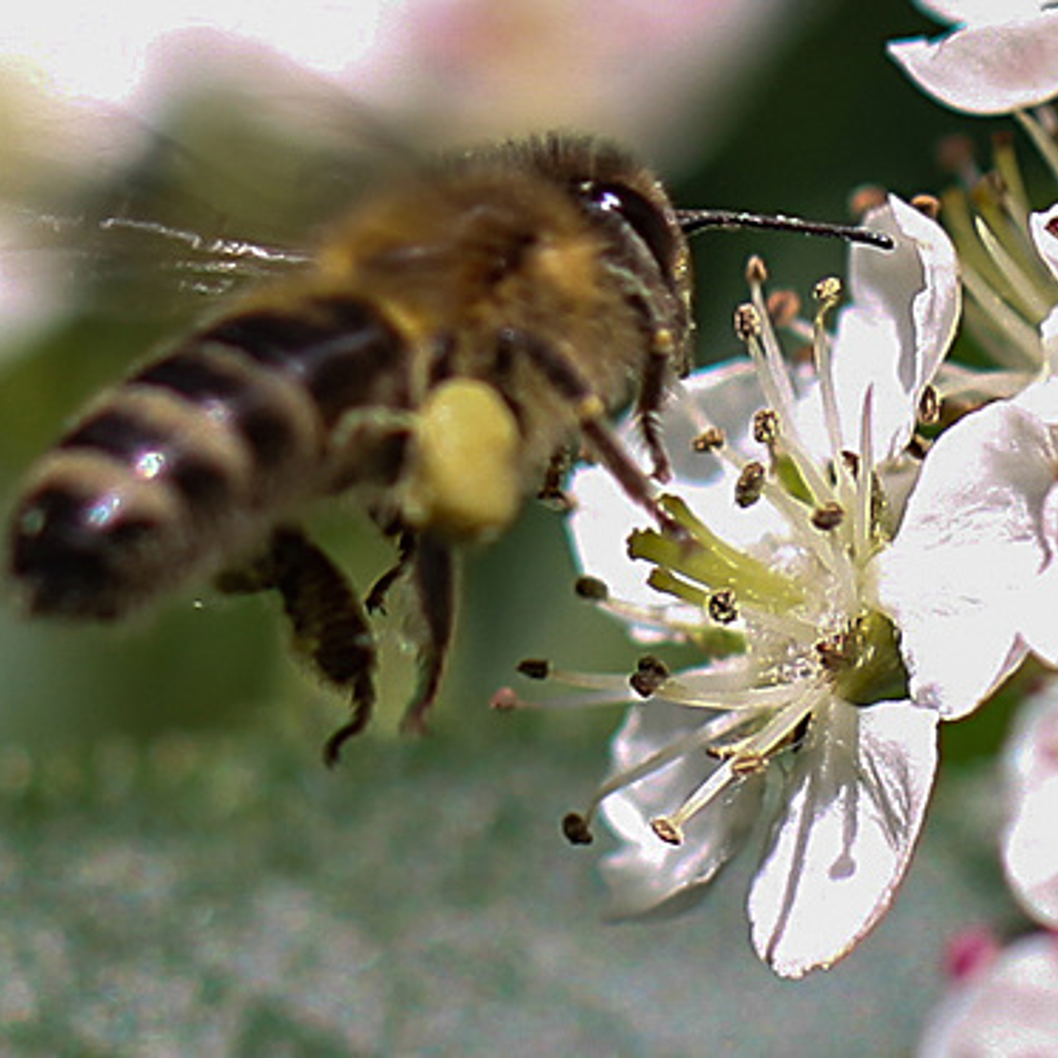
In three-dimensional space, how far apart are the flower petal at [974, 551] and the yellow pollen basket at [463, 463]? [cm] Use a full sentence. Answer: The Euclidean distance from the flower petal at [974, 551] to the yellow pollen basket at [463, 463] measures 0.8 cm.
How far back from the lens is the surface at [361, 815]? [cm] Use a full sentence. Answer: Judging by eye, the surface at [361, 815] is 8.8 cm from the camera.
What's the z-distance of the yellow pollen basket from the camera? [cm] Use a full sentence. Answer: From where the picture was taken, the yellow pollen basket is about 6.3 cm away.
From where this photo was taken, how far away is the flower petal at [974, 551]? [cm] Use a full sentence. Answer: In this image, the depth of the flower petal at [974, 551] is roughly 6.5 cm.
